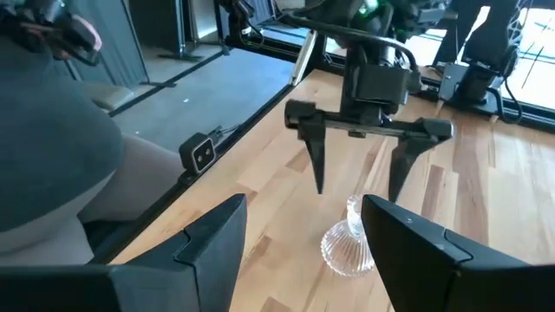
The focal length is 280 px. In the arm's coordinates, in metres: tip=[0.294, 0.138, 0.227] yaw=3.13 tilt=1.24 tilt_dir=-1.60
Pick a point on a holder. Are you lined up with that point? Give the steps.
Holder: at (349, 241)
Spot straight below the gripper: below the image
Gap right in the image ≈ 0.080 m
Gap up in the image ≈ 0.135 m
Image right, in the arm's axes = (cos(yaw), sin(yaw)) = (cos(3.13), sin(3.13)) = (-1.000, 0.012)
Image up, in the arm's axes = (-sin(yaw), cos(yaw)) = (-0.012, -1.000)
Move = gap right × image right + gap up × image up = 0.080 × (-1.000, 0.012) + 0.135 × (-0.012, -1.000) = (-0.082, -0.134) m
New position = tip + move = (0.294, 0.138) + (-0.082, -0.134) = (0.212, 0.004) m
Distance to move = √((-0.082)² + (-0.134)²) = 0.157 m
Lined up (within 0.02 m)? 0.157 ≥ 0.02, so no
